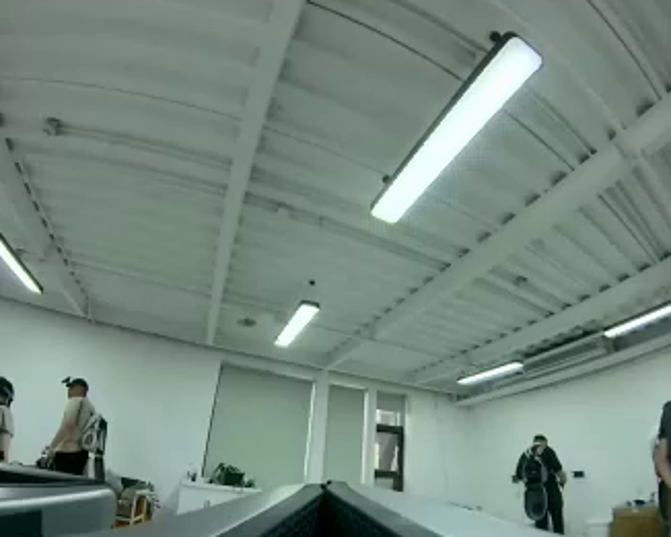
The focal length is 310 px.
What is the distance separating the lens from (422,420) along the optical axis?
17.040 ft

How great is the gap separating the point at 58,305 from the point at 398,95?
4959 mm

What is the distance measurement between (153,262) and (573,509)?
6.412 meters

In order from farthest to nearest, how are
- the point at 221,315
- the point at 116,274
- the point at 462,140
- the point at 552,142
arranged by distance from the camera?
1. the point at 221,315
2. the point at 116,274
3. the point at 552,142
4. the point at 462,140

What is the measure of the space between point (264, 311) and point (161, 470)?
2664mm

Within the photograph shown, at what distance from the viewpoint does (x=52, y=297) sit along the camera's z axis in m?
3.446

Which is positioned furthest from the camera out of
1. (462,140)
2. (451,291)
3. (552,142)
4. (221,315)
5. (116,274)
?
(221,315)

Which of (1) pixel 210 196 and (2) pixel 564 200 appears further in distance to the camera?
(1) pixel 210 196

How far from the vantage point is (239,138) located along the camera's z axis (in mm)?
1633

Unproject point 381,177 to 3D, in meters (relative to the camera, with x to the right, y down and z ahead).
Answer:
(0.300, -0.596, 2.041)

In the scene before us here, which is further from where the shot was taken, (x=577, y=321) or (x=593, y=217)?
(x=577, y=321)

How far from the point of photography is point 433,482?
4.612 metres

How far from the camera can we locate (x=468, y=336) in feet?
12.967

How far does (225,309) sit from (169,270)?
874 mm

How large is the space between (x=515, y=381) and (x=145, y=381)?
5.802 metres

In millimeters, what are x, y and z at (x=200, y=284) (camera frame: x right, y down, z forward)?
(-1482, 147, 3261)

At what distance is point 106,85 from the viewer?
4.869 feet

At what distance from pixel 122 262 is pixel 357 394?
4.148m

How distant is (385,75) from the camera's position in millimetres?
1501

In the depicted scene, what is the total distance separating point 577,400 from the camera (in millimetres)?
3677

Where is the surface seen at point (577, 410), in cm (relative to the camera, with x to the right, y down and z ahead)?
(364.1, 193.2, 361.9)

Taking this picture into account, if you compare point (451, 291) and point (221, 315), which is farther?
point (221, 315)

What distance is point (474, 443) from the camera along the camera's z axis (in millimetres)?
5037
